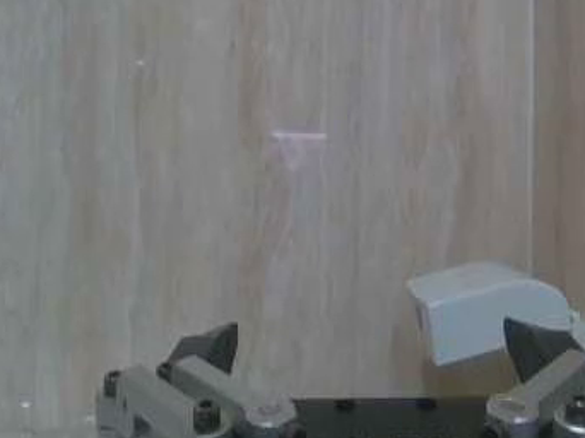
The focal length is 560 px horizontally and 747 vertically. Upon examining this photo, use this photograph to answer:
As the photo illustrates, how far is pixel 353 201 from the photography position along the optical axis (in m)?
0.471

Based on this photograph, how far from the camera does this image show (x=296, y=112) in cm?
47.6

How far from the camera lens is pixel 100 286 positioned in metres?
0.463

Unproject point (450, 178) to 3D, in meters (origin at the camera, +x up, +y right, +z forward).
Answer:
(0.025, 0.139, 0.473)

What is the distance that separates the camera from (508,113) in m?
0.477

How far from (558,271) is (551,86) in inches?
4.99

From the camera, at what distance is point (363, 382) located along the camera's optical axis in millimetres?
460

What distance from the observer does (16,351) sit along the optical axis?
0.460 metres

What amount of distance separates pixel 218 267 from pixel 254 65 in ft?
0.431

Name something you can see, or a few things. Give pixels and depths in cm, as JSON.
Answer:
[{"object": "white wall box", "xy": [484, 308], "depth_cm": 39.3}]

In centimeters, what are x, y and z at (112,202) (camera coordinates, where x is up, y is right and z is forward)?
(1.0, -14.3, 46.7)

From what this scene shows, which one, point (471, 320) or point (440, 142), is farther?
point (440, 142)

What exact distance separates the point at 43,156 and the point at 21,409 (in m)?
0.149

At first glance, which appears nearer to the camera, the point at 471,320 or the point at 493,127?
the point at 471,320

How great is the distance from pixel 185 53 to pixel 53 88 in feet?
0.353

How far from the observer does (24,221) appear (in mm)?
465

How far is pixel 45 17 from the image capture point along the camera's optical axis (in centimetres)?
47.9
